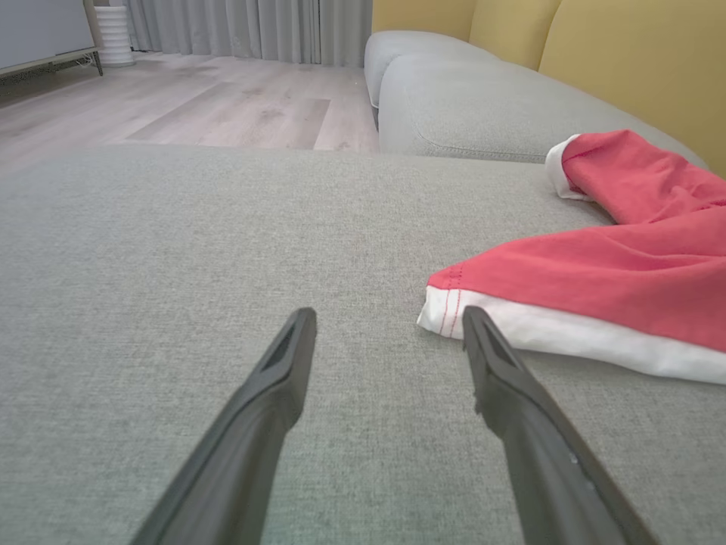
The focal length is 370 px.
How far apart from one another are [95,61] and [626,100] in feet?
9.594

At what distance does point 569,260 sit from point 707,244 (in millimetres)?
91

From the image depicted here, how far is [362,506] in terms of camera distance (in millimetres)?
120

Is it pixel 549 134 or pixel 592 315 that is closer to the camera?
pixel 592 315

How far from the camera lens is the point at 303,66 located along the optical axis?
3093 mm

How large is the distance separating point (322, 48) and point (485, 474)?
3.690m

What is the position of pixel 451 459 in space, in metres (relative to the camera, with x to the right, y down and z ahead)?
(0.033, 0.069, 0.131)

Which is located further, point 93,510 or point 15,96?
point 15,96

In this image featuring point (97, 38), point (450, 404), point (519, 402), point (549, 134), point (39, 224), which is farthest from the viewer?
point (97, 38)

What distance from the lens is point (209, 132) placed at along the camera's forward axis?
5.282 ft

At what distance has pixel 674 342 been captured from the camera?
16.0 centimetres

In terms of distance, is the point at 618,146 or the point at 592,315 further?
the point at 618,146

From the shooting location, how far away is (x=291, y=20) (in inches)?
122.72

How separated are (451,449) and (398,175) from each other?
24.7 cm

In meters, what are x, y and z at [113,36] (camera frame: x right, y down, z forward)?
(-1.654, -1.568, 2.540)

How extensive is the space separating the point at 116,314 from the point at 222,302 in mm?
49

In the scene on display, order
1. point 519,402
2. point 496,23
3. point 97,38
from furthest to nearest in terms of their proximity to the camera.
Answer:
point 97,38, point 496,23, point 519,402

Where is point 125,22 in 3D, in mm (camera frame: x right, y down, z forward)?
(-1595, -1681, 2564)

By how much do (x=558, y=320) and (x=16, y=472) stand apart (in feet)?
0.717

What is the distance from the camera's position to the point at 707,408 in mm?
146

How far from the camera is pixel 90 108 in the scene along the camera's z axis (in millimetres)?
1797

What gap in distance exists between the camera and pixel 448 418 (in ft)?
0.469

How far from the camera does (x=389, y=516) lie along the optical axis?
0.118 m
